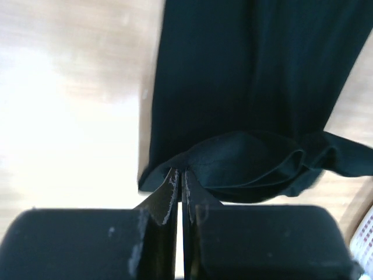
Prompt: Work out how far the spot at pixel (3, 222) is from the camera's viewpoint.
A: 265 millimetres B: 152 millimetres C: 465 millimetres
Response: A

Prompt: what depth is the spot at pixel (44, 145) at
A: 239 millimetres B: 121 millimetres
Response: A

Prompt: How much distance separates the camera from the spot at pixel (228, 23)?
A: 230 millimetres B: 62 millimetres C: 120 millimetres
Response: A

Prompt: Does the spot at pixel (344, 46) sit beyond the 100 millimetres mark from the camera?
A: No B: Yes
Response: B

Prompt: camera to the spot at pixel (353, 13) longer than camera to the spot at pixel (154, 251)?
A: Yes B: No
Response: A

